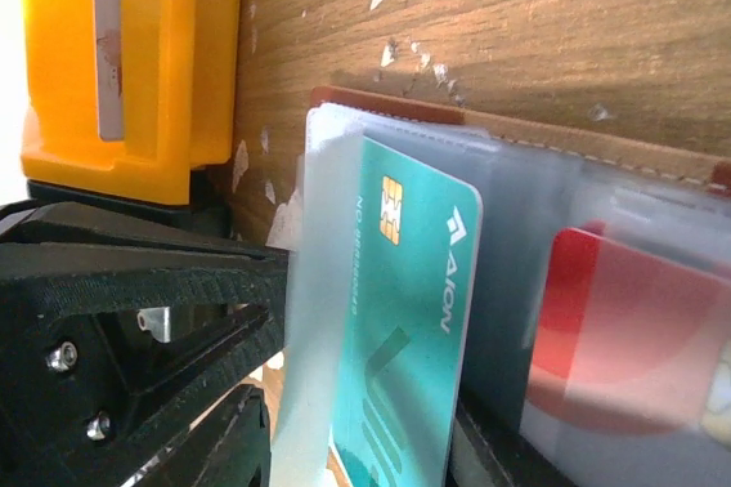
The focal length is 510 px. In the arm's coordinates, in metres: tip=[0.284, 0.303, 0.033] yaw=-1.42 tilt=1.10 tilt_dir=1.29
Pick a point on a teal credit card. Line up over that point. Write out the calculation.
Teal credit card: pixel (417, 213)
Going straight down, the gripper lands at: (393, 401)
Offset right in the picture ≈ 0.009 m
Offset up in the picture ≈ 0.038 m
Picture right, in the arm's axes = (cos(yaw), sin(yaw)) = (cos(-1.42), sin(-1.42)) = (0.150, -0.989)
Picture up, in the arm's axes = (-sin(yaw), cos(yaw)) = (0.989, 0.150)
Move = offset right × picture right + offset up × picture up = 0.009 × (0.150, -0.989) + 0.038 × (0.989, 0.150) = (0.039, -0.003) m
New position = tip + move = (0.284, 0.303) + (0.039, -0.003) = (0.323, 0.300) m
Distance to move = √(0.039² + (-0.003)²) = 0.039 m
Lined up before the move (within 0.02 m)? 0.039 ≥ 0.02, so no
